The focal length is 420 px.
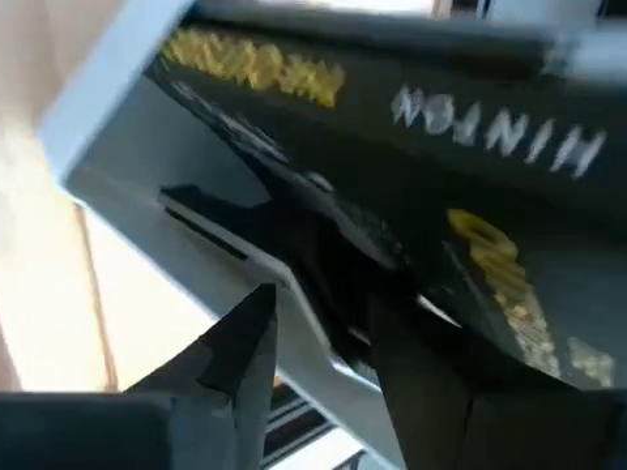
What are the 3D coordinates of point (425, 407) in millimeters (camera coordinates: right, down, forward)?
(19, 30, 74)

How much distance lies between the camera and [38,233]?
0.189 meters

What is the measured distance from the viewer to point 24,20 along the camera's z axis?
6.05 inches

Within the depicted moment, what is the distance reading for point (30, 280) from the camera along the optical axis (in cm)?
19.6

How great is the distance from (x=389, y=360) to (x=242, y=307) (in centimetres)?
3.3

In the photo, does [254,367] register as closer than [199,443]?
No

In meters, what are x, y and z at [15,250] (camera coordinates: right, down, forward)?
(-0.136, 0.007, 0.186)

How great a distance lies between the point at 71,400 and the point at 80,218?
19.1 cm

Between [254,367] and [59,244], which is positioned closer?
[254,367]

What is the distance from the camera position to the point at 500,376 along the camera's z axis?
0.208 ft

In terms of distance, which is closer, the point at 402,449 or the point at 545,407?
the point at 545,407

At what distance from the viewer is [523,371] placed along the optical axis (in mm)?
65

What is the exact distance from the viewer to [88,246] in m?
0.206

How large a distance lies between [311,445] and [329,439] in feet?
0.086

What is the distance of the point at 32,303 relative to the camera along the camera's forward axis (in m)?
0.201

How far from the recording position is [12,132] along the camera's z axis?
167 millimetres

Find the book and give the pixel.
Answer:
(451, 170)
